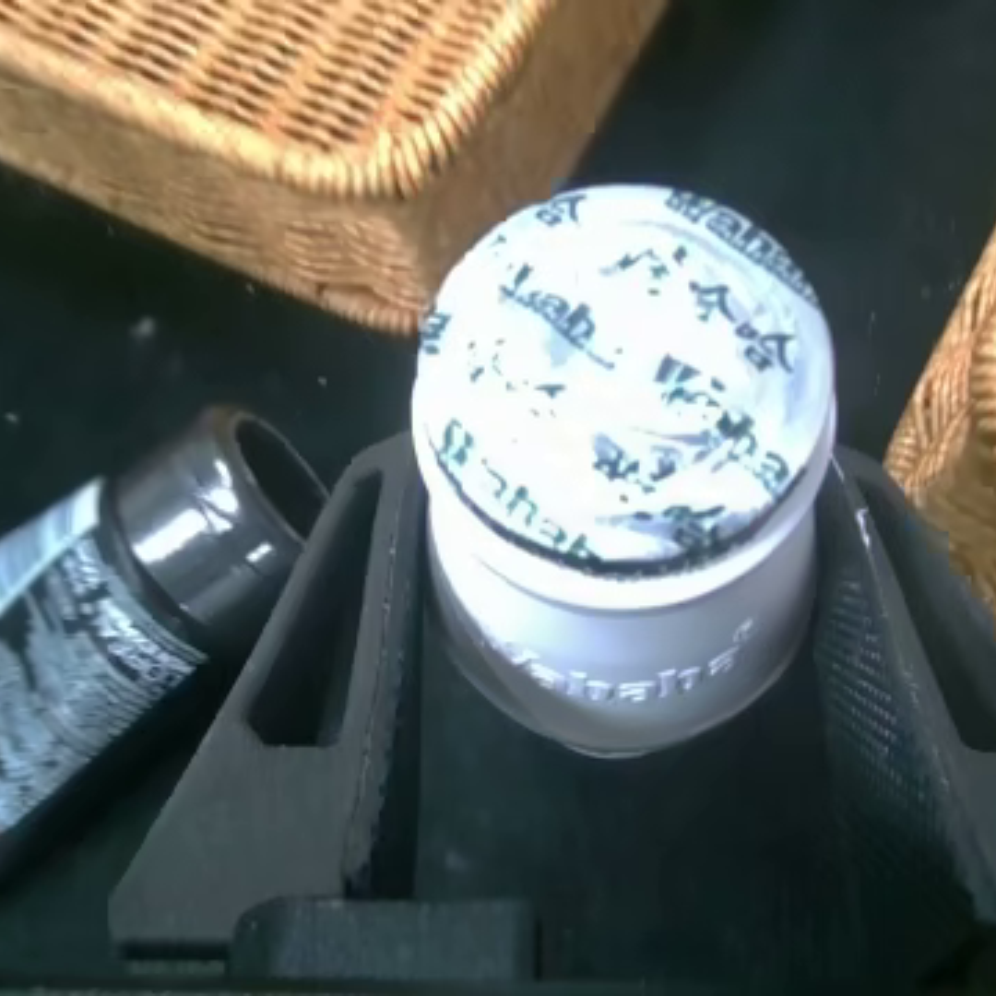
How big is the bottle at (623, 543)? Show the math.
Physical size ≈ 6.6 cm
Edge pixels: (623, 186), (623, 753)
Apparent size = 753 - 186 = 567 px
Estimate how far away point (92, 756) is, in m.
0.186
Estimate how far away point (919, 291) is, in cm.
22.5
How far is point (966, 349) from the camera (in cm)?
19.4
